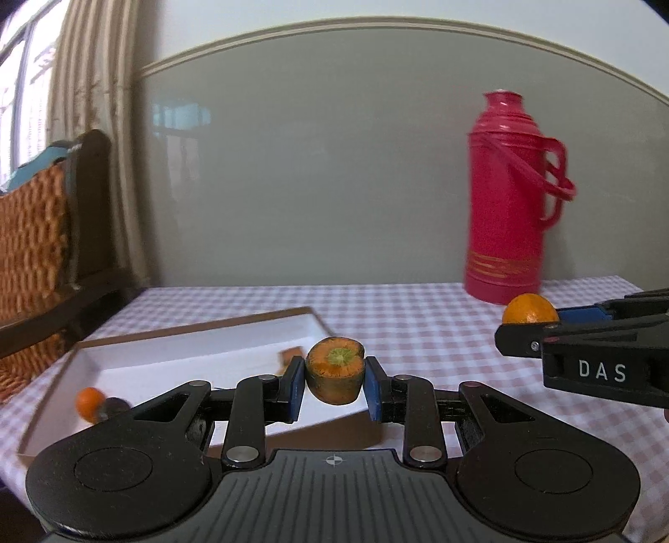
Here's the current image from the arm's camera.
1. Is the spot at pixel x=536, y=267 at a shallower depth than the spot at pixel x=371, y=125? (Y/N)
Y
2. Check whether the distance from the camera to the spot at pixel x=220, y=174 is below 40 cm. (Y/N)
N
3. Distance of the spot at pixel x=400, y=193 from the lens? I need it in cm. A rough figure will do.
58 cm
4. Depth check: which is nearer the camera, the spot at pixel x=105, y=308 or the spot at pixel x=340, y=493?
the spot at pixel x=340, y=493
5. Let me know the depth of the spot at pixel x=373, y=118. I need it in cm. A rough figure will do.
54 cm
6. The spot at pixel x=220, y=174 and the spot at pixel x=371, y=125: distance? I need it in cm. A rough figure will do.
33 cm
